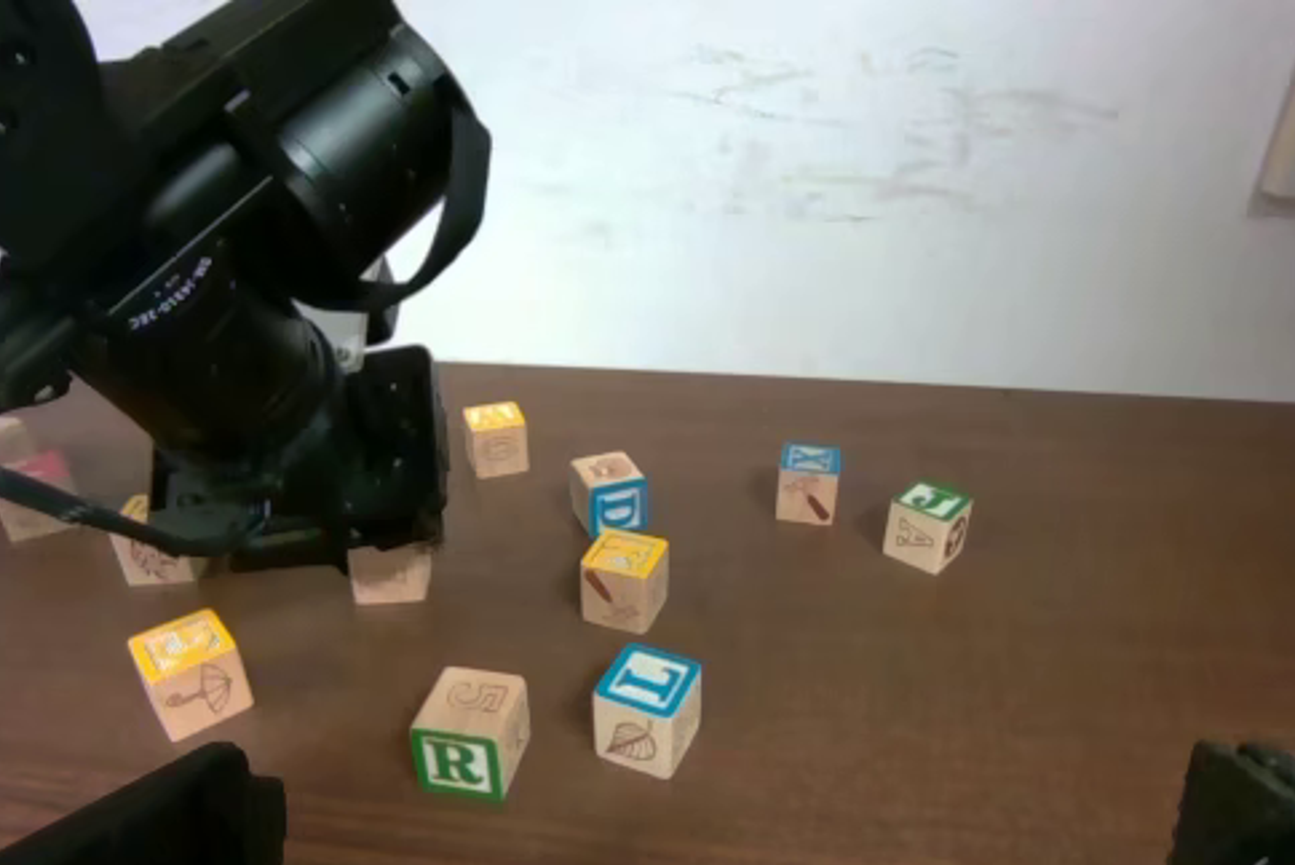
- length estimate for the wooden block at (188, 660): 4.1 cm
